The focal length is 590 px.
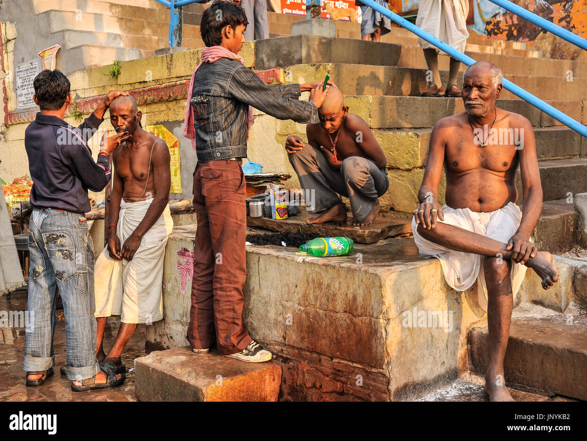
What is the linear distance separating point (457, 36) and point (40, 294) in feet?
15.1

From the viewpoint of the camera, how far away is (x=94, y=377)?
4.08 meters

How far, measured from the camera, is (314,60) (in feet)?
19.1

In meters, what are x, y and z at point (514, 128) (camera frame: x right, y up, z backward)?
(1.33, 0.56, -3.54)

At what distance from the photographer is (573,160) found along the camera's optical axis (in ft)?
20.0

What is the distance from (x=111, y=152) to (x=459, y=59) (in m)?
2.89

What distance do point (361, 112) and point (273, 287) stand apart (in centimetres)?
226

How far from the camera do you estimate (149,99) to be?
7.47 meters

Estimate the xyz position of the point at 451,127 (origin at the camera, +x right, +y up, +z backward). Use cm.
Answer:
(99, 58, -366)

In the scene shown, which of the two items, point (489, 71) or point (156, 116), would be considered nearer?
point (489, 71)

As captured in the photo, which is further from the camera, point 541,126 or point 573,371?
point 541,126

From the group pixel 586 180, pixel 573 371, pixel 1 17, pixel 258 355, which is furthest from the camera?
pixel 1 17

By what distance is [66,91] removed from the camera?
3.90 meters

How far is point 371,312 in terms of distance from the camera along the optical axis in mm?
3284

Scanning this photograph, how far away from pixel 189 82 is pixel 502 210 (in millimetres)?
4454

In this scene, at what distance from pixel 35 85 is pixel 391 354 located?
9.27ft

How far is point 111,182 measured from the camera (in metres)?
4.60

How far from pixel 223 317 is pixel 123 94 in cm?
183

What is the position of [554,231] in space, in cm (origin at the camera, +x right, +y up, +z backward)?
(198, -8, -445)

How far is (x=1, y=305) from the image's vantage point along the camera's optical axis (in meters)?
6.44

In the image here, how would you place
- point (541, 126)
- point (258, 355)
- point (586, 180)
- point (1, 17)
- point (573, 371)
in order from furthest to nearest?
point (1, 17) → point (541, 126) → point (586, 180) → point (258, 355) → point (573, 371)

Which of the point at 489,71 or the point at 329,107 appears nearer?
the point at 489,71

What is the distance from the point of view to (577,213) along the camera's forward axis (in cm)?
469
